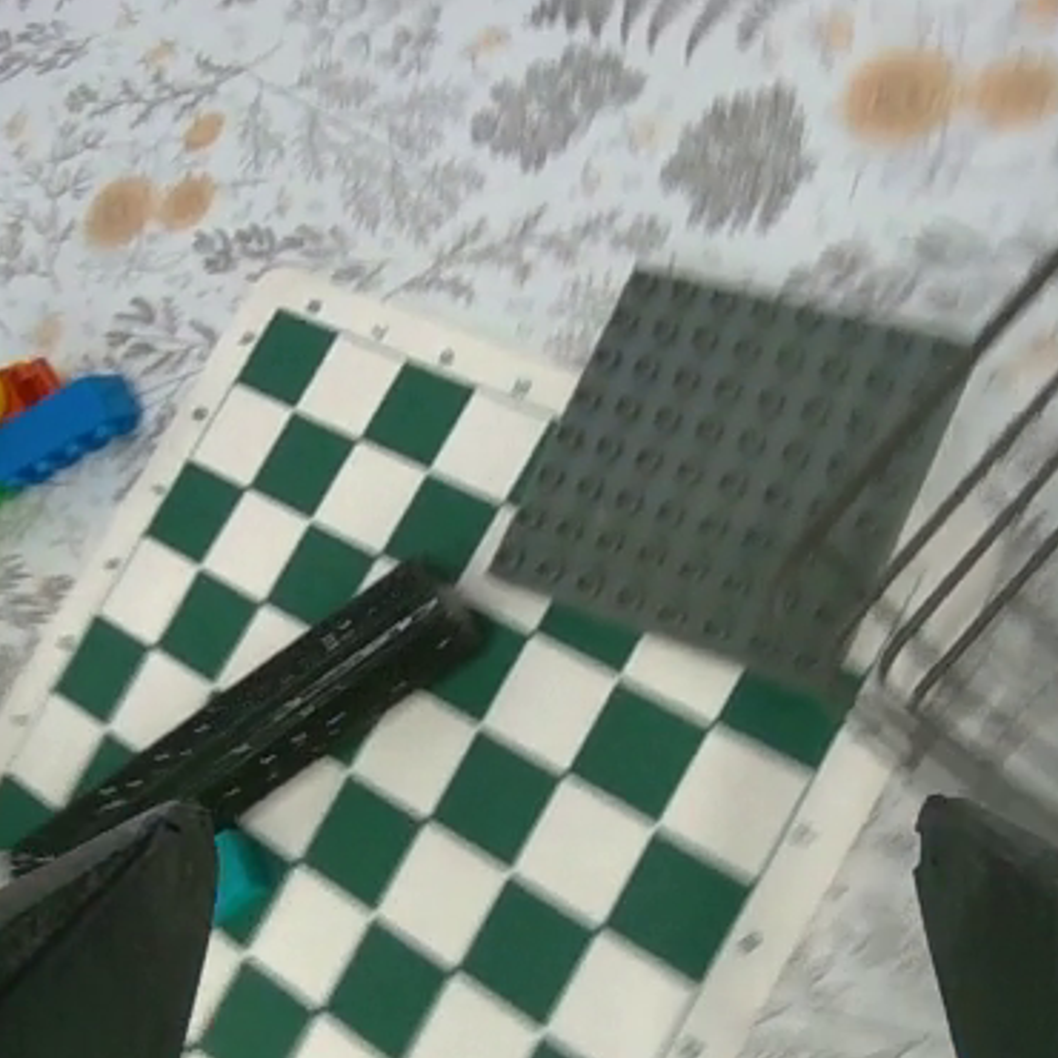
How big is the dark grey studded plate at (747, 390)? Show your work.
Actual span ≈ 12.2 cm
Opposite edges: (670, 632), (785, 302)
Span in the image = √((785 - 670)² + (632 - 302)²) = 349 px
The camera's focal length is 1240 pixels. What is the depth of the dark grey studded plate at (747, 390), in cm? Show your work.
Depth = focal length × actual span / span in the image = 1240 × 12.2 / 349 = 43.3 cm
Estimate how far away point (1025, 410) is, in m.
0.390
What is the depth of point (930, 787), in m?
0.368
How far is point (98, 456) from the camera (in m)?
0.537
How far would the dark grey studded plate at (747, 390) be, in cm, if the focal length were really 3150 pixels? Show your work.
Depth = focal length × actual span / span in the image = 3150 × 12.2 / 349 = 110.1 cm
